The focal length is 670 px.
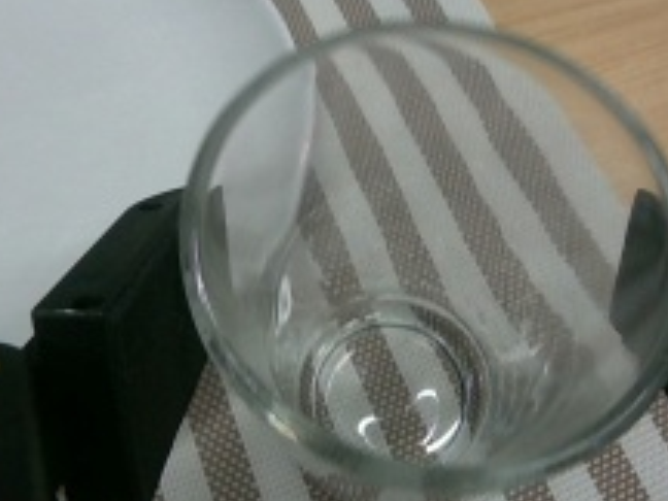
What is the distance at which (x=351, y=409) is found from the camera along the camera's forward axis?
0.179 meters

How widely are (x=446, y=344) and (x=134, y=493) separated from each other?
116 mm

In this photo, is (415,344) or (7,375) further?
(415,344)

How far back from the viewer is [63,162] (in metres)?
0.211

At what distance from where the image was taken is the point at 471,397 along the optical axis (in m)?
0.176

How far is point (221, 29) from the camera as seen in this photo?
221mm

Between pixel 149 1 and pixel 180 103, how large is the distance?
0.044 m

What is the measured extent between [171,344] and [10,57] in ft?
0.595

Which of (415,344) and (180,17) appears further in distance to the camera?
(180,17)

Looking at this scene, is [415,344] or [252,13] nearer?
[415,344]

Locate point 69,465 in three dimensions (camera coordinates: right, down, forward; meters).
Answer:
(-0.029, 0.024, 0.077)

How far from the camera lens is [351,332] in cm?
18.6

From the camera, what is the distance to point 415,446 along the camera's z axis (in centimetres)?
17.3

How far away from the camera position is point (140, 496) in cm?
7.9

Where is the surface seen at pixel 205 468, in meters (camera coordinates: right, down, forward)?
(-0.033, 0.056, 0.177)

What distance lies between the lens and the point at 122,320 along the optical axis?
7.3cm

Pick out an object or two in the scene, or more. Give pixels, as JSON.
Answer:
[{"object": "clear empty glass", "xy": [434, 292]}]
